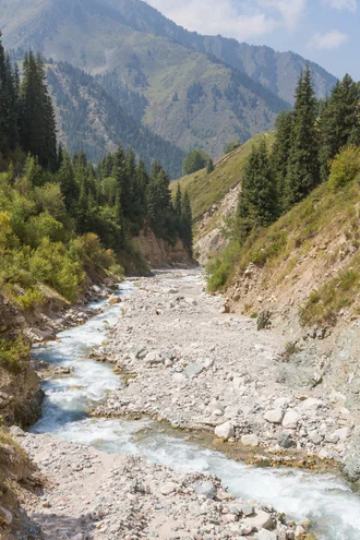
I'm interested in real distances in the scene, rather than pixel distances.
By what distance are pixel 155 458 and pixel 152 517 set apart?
13.0ft

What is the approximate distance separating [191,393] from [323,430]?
603cm

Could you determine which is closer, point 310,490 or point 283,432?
point 310,490

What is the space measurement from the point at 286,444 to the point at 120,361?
1184cm

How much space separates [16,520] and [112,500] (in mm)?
2545

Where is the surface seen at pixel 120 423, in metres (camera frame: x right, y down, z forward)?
(-2.37, 6.14, 18.13)

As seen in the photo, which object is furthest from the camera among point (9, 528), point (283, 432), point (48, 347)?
point (48, 347)

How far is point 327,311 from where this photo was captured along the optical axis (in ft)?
73.9

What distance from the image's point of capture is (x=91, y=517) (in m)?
11.1

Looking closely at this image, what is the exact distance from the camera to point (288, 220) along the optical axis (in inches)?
1448

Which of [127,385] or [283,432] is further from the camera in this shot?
[127,385]

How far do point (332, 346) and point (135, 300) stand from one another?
25622 mm

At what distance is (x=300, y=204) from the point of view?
37.4 m

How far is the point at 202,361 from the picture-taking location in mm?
23225

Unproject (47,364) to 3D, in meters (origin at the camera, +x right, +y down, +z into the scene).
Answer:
(-7.01, 5.03, 24.13)

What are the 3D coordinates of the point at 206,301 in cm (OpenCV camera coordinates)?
(250, 297, 4267)

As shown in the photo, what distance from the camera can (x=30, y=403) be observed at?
18.1 meters

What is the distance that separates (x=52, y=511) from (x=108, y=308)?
30.2 m

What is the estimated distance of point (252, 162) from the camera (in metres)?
44.7

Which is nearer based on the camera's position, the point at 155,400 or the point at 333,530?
the point at 333,530

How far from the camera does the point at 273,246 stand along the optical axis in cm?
3601

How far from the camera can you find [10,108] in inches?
2784

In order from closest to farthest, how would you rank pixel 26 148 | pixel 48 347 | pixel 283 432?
pixel 283 432, pixel 48 347, pixel 26 148
